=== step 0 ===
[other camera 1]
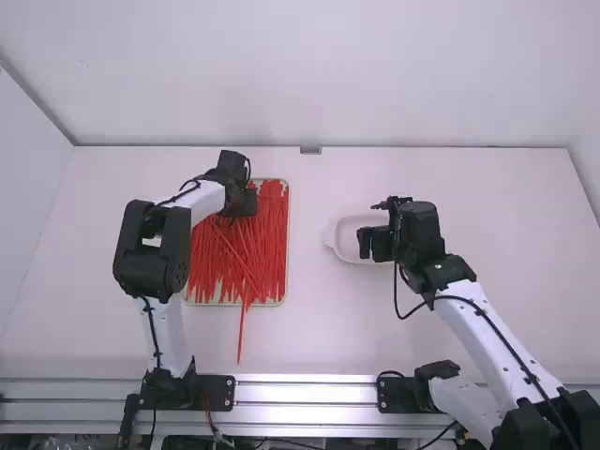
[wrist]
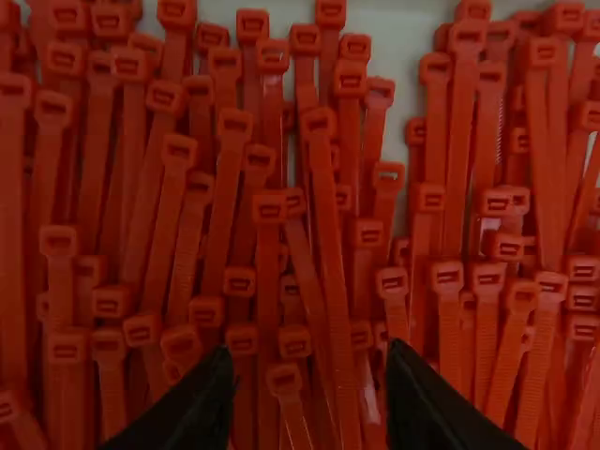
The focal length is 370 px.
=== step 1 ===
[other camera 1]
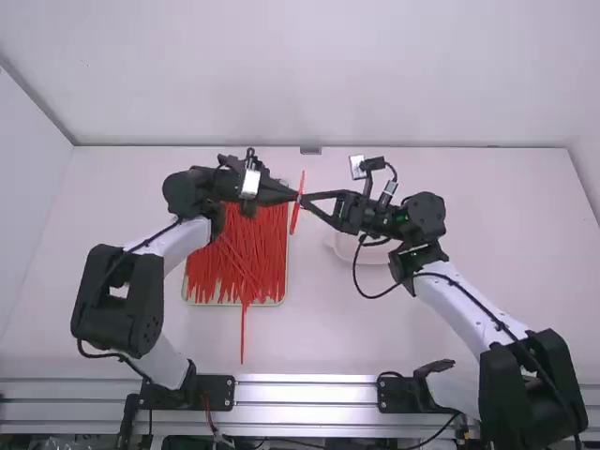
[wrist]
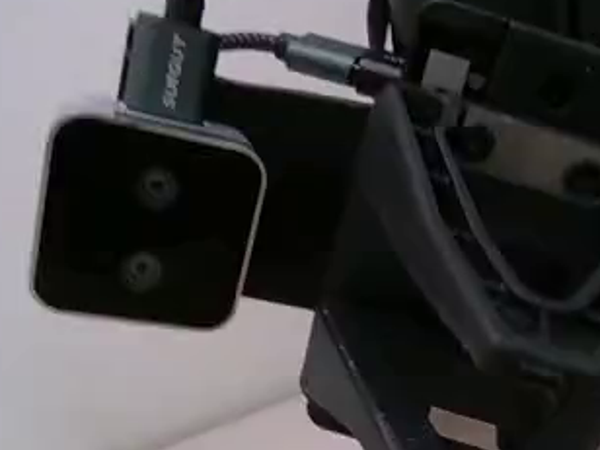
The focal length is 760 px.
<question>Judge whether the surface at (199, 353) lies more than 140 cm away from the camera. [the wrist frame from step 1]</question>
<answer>nope</answer>
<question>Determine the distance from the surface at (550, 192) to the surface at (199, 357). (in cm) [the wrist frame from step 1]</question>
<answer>86.6 cm</answer>
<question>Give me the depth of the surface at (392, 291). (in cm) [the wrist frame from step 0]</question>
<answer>10.5 cm</answer>
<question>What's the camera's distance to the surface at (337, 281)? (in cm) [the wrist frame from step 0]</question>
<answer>10.3 cm</answer>
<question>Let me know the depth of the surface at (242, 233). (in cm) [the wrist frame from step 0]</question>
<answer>10.4 cm</answer>
